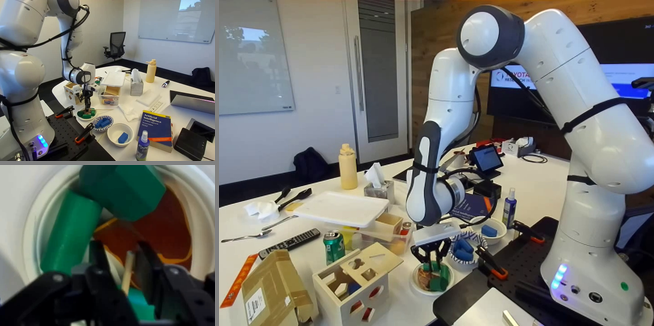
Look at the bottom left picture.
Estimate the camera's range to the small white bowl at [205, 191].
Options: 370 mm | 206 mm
206 mm

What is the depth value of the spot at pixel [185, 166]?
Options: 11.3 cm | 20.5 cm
20.5 cm

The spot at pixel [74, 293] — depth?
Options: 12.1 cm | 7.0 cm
12.1 cm

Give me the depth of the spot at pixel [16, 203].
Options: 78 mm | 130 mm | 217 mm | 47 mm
217 mm

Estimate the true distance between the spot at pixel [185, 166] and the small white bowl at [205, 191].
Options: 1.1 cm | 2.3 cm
2.3 cm

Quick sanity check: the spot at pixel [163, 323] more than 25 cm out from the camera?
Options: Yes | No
No

